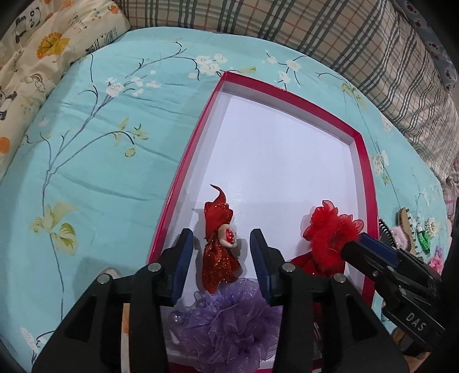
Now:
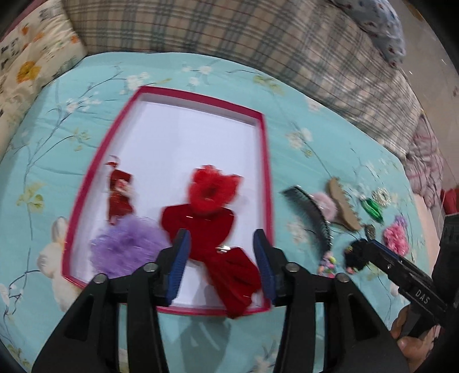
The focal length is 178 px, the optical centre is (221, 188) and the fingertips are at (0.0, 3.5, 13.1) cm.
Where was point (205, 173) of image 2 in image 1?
[326, 214]
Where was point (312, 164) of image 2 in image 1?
[388, 193]
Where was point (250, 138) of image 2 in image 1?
[348, 160]
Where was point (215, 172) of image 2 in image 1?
[335, 212]
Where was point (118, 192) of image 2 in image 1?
[224, 247]
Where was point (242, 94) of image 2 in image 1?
[334, 104]
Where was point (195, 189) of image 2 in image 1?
[320, 237]
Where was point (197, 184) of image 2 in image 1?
[320, 229]
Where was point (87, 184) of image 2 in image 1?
[167, 219]
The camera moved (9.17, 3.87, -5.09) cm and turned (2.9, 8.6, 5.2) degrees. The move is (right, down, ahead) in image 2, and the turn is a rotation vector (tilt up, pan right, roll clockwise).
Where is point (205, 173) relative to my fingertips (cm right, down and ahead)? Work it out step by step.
Match in image 1: (326, 214)
Lens distortion: too large to triangulate
Estimated depth ≈ 18.9 cm
Right of the camera = (x - centre x) · depth / focal length = (205 - 221) · 18.9 / 178 = -1.7 cm
Down from the camera = (y - centre y) · depth / focal length = (173 - 188) · 18.9 / 178 = -1.6 cm
Offset = (right, down, depth) - fingertips = (-1.7, -1.6, 18.9) - (0.0, 3.5, 13.1) = (-1.7, -5.1, 5.8) cm
Is that point where the fingertips would close? no
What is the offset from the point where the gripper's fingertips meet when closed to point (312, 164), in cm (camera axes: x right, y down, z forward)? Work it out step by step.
Match in image 1: (388, 193)
Lens distortion: too large to triangulate
Estimated depth ≈ 30.0 cm
Right of the camera ≈ 17.1 cm
Down from the camera ≈ -4.4 cm
Offset = (right, down, depth) - fingertips = (17.1, -4.4, 30.0) - (0.0, 3.5, 13.1) = (17.1, -7.9, 16.9) cm
Is that point where the fingertips would close? no
